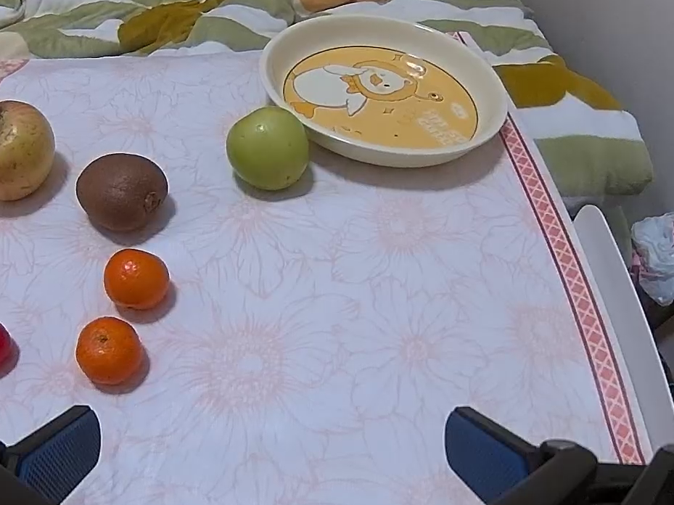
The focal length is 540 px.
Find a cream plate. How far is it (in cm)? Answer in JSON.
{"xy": [395, 156], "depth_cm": 34.9}
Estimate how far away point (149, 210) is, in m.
0.331
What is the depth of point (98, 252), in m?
0.338
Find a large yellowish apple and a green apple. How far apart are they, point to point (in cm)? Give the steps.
Large yellowish apple: at (6, 150), depth ≈ 32.3 cm
Green apple: at (267, 149), depth ≈ 33.9 cm
Offset across the image ≈ 17.4 cm
Depth offset = 33.9 - 32.3 = 1.6 cm
Straight-line distance = √(offset across the image² + depth offset²) = √(17.4² + 1.6²) = 17.5 cm
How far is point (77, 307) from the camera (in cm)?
31.4
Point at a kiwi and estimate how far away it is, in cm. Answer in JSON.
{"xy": [121, 193], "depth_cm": 32.2}
